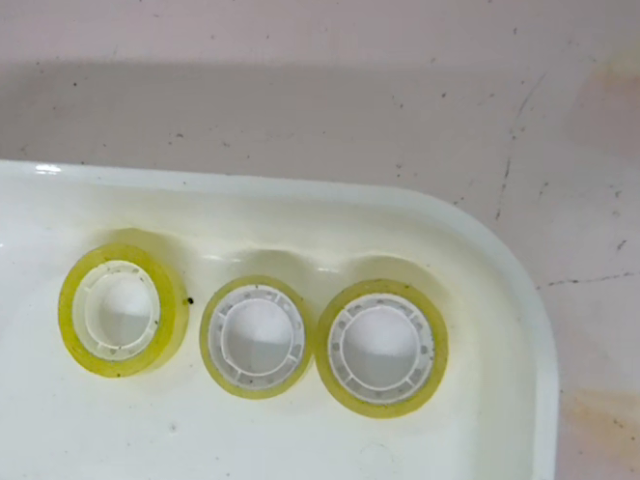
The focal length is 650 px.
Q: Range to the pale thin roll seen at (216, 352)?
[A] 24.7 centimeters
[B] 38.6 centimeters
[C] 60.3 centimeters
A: [A]
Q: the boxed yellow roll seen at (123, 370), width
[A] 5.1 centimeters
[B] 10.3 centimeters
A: [A]
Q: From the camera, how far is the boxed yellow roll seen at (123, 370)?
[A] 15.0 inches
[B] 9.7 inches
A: [B]
